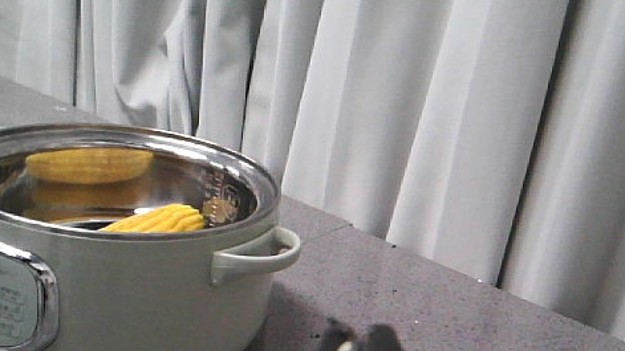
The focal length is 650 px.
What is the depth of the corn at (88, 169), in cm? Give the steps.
Actual size ≈ 3.1 cm
Edges: (88, 147), (88, 183)
Size in the image = 183 - 147 = 36 px
Depth = focal length · actual size / size in the image = 650 · 3.1 / 36 = 56.0 cm
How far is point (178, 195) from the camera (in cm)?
59.4
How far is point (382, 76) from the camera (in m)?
0.783
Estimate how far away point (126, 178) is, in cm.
58.5
